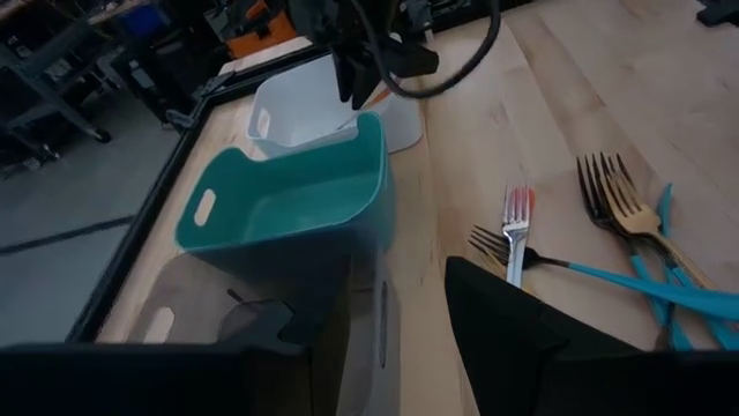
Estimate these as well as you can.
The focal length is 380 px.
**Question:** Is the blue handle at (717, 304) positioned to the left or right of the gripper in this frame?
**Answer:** Right

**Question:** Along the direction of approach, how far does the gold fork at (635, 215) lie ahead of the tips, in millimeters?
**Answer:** 163mm

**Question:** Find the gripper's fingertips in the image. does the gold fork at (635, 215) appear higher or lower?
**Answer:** Higher

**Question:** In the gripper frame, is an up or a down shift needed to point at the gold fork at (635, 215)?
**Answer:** Down

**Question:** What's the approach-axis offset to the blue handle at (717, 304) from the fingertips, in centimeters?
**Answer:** 9.4cm

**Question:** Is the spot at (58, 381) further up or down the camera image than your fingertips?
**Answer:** Down

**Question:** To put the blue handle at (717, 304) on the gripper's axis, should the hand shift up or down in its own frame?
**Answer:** Down

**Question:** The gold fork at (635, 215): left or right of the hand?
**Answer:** Right

